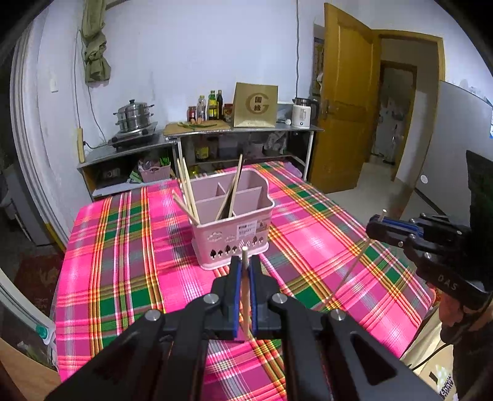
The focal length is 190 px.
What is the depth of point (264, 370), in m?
0.198
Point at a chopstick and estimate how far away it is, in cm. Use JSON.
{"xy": [180, 204], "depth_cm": 23.5}
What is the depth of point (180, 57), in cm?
107.5
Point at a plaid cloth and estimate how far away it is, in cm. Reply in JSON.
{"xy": [131, 259], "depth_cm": 34.6}
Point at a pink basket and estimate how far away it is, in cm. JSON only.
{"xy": [219, 240], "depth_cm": 31.7}
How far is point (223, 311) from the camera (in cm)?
7.5
